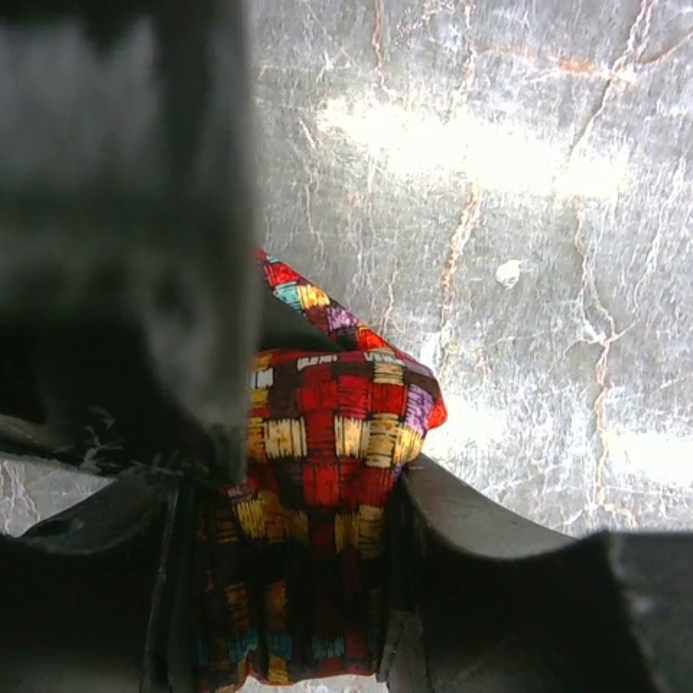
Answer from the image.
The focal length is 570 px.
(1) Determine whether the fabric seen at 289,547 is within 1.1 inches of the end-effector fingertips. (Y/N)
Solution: N
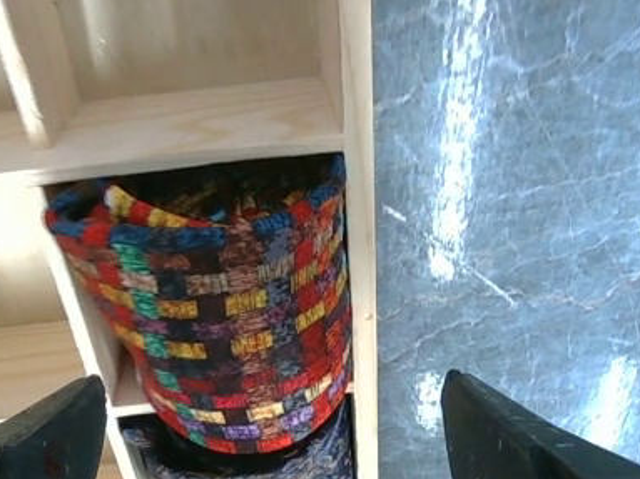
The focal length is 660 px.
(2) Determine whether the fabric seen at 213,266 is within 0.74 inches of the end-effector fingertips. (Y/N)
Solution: N
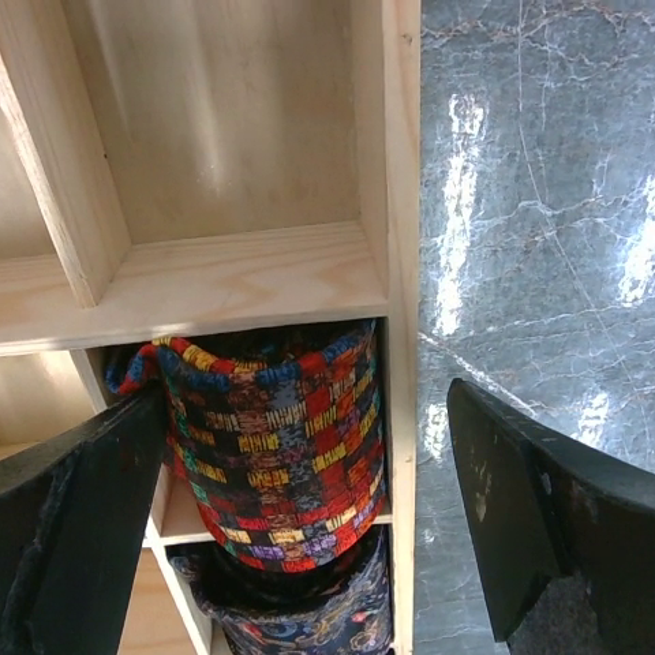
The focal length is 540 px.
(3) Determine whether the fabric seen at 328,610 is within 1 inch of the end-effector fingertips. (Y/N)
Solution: N
